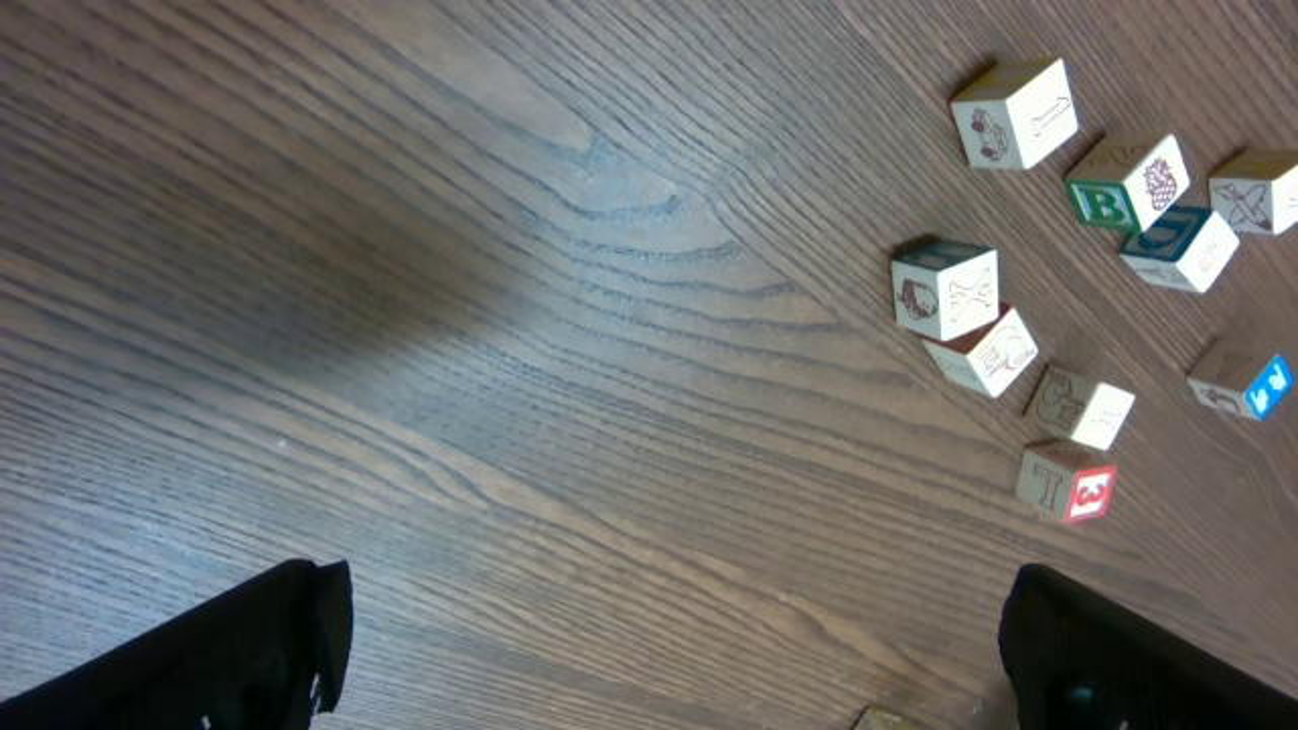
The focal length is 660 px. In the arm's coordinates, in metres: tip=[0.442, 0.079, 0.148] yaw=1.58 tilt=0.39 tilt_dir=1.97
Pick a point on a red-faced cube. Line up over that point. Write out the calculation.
Red-faced cube: pixel (1065, 473)
Spot straight below the gripper: (494, 335)
Error right in the picture ≈ 0.273 m
Error up in the picture ≈ -0.088 m
Picture right, in the arm's axes = (cos(yaw), sin(yaw)) = (cos(1.58), sin(1.58)) = (-0.009, 1.000)
Picture up, in the arm's axes = (-sin(yaw), cos(yaw)) = (-1.000, -0.009)
Move = error right · picture right + error up · picture up = 0.273 · (-0.009, 1.000) + (-0.088) · (-1.000, -0.009) = (0.086, 0.274) m
New position = tip + move = (0.442, 0.079) + (0.086, 0.274) = (0.528, 0.353) m
Distance to move = √(0.086² + 0.274²) = 0.287 m
Already lined up (within 0.02 m)? 0.287 ≥ 0.02, so no
